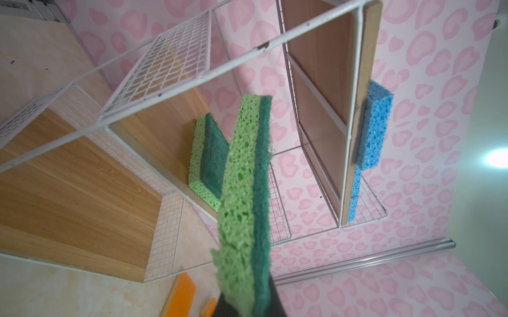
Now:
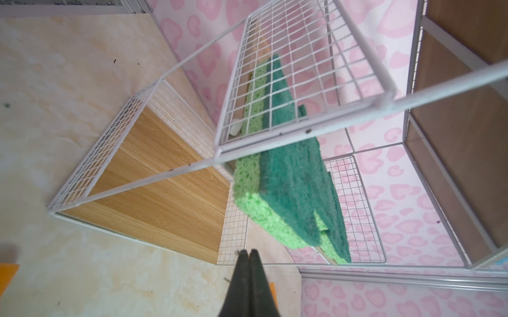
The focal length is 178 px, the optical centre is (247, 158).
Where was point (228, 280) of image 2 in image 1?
[160, 299]
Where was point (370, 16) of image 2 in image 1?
[270, 53]
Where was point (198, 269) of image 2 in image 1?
[119, 290]
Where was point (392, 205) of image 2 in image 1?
[311, 203]
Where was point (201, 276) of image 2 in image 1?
[123, 298]
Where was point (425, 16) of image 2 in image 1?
[287, 52]
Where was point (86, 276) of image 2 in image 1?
out of view
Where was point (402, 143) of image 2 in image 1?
[301, 145]
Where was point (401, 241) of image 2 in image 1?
[323, 234]
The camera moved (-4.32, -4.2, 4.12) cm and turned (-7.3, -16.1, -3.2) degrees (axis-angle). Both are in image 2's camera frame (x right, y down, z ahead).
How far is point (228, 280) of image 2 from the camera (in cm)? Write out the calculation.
Match in image 1: (160, 299)
Lens distortion: small, but non-square pixels can throw off triangulation
Depth ≈ 43.0 cm
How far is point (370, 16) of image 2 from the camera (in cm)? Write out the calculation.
Match in image 1: (270, 53)
Lens distortion: small, but non-square pixels can throw off triangulation
Depth ≈ 33.7 cm
